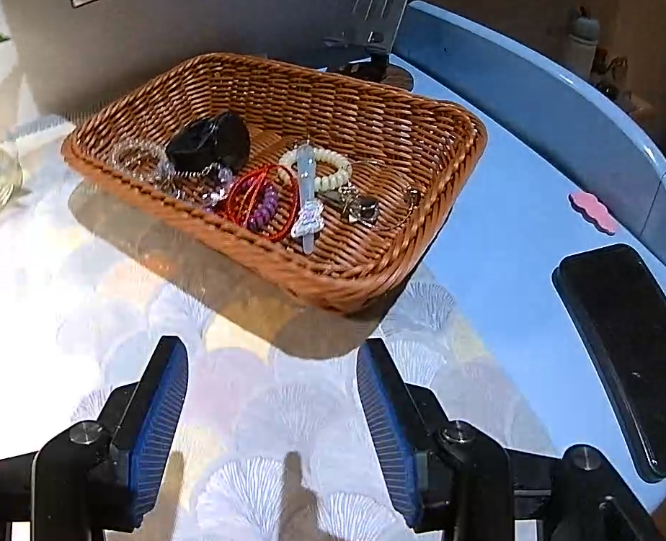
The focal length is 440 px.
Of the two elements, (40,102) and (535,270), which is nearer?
(535,270)

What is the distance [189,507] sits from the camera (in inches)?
7.66

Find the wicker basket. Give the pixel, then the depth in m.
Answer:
[427,116], 0.315 m

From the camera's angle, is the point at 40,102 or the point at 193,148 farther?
the point at 40,102

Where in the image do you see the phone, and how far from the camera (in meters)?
(636, 361), 0.229 meters

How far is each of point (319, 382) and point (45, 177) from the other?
0.353m

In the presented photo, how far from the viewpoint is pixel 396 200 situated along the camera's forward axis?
31.6 centimetres

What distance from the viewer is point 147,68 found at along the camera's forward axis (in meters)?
0.453

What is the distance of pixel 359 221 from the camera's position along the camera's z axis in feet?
0.967

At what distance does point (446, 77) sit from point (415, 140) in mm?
195

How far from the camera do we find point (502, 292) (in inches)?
11.04

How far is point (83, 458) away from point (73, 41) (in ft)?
1.634

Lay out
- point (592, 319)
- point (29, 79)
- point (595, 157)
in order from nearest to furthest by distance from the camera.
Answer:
1. point (592, 319)
2. point (595, 157)
3. point (29, 79)

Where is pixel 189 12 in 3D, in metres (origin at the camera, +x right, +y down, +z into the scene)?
(-0.159, -0.297, 0.429)

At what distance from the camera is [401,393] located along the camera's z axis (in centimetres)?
9.8

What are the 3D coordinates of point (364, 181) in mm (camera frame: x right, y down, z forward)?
(24, -66, 330)

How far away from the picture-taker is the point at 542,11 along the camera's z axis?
63.1 centimetres

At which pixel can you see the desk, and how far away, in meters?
(492, 274), 0.291 meters

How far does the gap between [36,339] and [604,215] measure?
1.464 feet

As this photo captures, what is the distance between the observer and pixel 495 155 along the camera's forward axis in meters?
0.377
